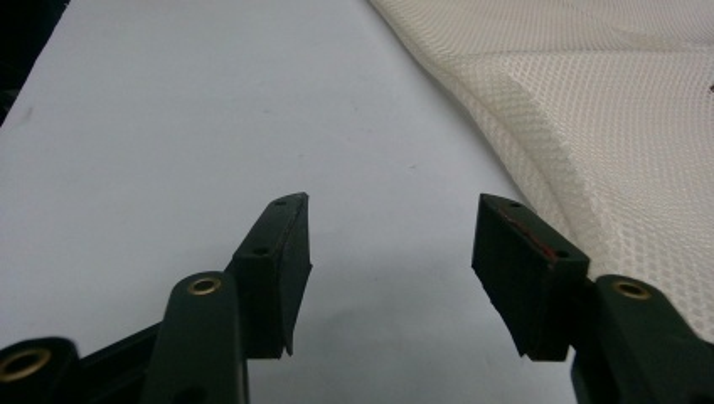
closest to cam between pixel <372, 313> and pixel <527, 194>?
pixel <372, 313>
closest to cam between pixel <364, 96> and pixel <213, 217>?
pixel <213, 217>
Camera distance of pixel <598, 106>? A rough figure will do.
approx. 20 cm
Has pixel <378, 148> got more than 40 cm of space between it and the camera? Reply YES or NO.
NO
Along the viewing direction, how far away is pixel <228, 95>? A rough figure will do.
approx. 20 cm
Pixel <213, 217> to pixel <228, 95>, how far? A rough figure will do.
approx. 9 cm
